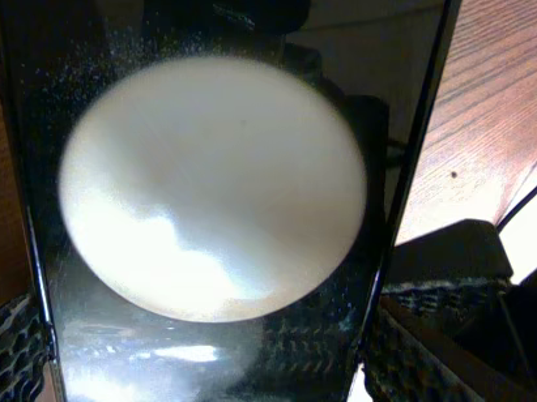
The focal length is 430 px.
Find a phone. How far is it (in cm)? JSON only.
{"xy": [327, 8], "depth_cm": 6.4}
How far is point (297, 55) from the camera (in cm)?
6.7
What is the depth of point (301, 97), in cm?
6.9
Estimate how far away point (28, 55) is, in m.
0.065
